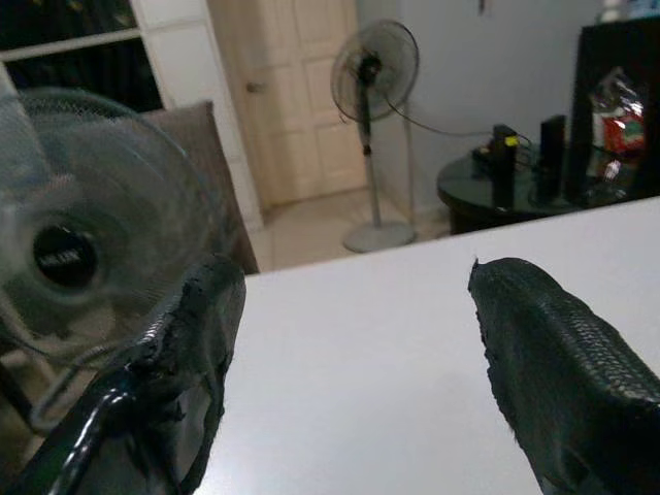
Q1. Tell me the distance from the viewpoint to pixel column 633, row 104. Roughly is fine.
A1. It's 122 cm away.

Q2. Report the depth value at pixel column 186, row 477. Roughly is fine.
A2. It's 7 cm away.

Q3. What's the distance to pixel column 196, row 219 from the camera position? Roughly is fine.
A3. Roughly 55 cm.

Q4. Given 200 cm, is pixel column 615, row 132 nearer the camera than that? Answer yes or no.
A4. Yes

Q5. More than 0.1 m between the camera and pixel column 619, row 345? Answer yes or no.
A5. No

